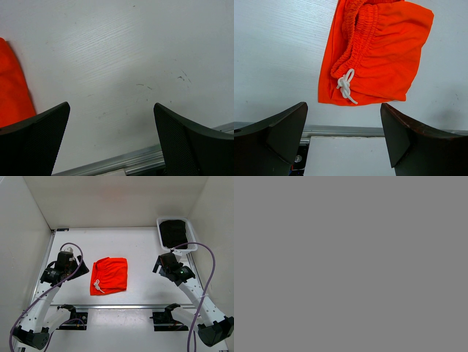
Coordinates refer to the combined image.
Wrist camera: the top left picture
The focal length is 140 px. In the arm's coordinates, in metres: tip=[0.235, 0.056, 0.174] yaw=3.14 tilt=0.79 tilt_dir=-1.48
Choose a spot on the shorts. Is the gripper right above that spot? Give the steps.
Shorts: pixel (11, 91)
Where the gripper would land: (121, 89)
Offset right in the picture ~ -0.244 m
Offset up in the picture ~ -0.005 m
Picture right, in the arm's axes = (cos(yaw), sin(yaw)) = (cos(3.14), sin(3.14)) = (-1.000, 0.002)
Picture up, in the arm's axes = (-sin(yaw), cos(yaw)) = (-0.002, -1.000)
Move = offset right * picture right + offset up * picture up = -0.244 * (-1.000, 0.002) + (-0.005) * (-0.002, -1.000) = (0.244, 0.005) m
Goal = tip + move = (0.235, 0.056) + (0.244, 0.005) = (0.479, 0.061) m
Distance to move = sqrt(0.244**2 + 0.005**2) = 0.244 m
Lined up (within 0.02 m)? 0.244 >= 0.02, so no
